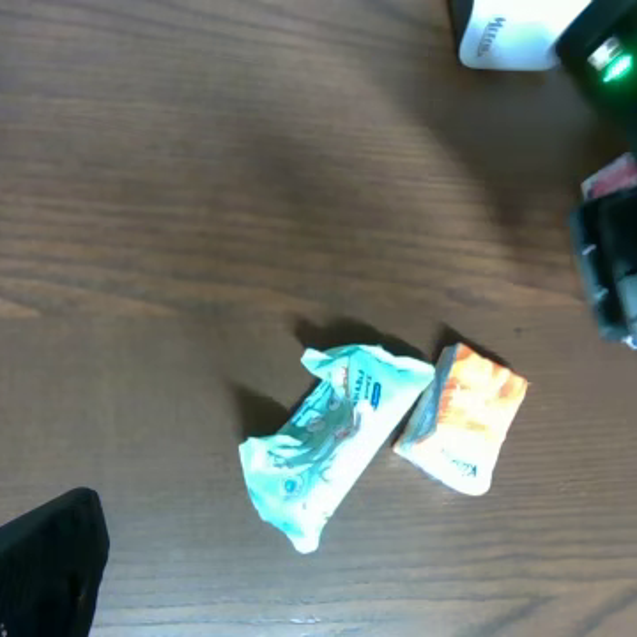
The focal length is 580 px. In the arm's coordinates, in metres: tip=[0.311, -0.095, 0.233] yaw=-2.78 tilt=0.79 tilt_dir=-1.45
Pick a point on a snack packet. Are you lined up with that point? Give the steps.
Snack packet: pixel (306, 462)
Going straight down, the gripper lands at: (277, 505)
Gap right in the picture ≈ 0.014 m
Gap up in the picture ≈ 0.021 m
Picture right, in the arm's axes = (cos(yaw), sin(yaw)) = (cos(-2.78), sin(-2.78)) = (-0.935, -0.354)
Picture up, in the arm's axes = (-sin(yaw), cos(yaw)) = (0.354, -0.935)
Move = gap right · picture right + gap up · picture up = 0.014 · (-0.935, -0.354) + 0.021 · (0.354, -0.935) = (-0.006, -0.025) m
Goal = tip + move = (0.311, -0.095) + (-0.006, -0.025) = (0.305, -0.120) m
Length of the move = √((-0.006)² + (-0.025)²) = 0.026 m
Lined up (within 0.02 m)? 0.026 ≥ 0.02, so no
